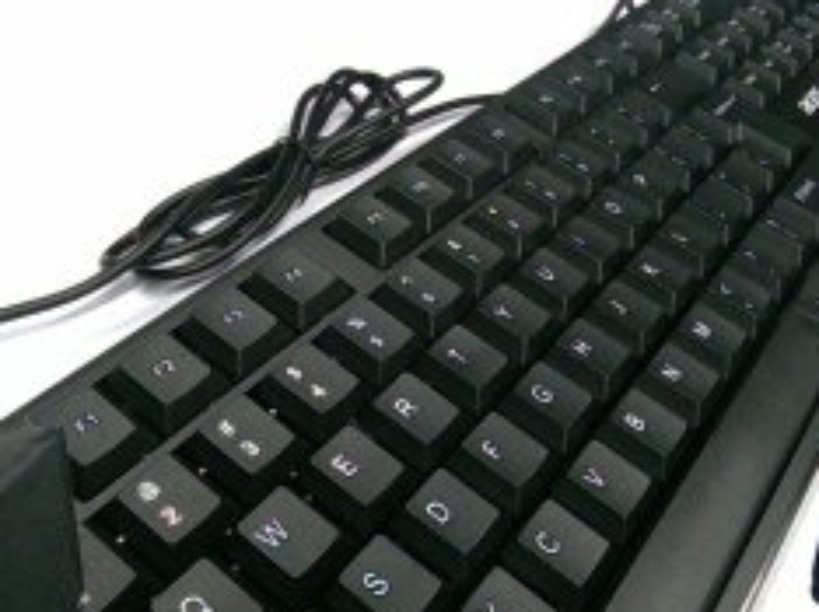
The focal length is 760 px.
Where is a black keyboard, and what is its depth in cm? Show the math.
Position in the image: (446, 445)
Opposite edges: (184, 304), (757, 574)
Apparent size = sqrt((757 - 184)^2 + (574 - 304)^2) = 633 px
Real size ≈ 12.9 cm
Distance = focal length * real size / apparent size = 760 * 12.9 / 633 = 15.5 cm
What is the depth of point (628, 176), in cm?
21.8
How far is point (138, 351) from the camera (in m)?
0.152
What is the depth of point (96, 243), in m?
0.200
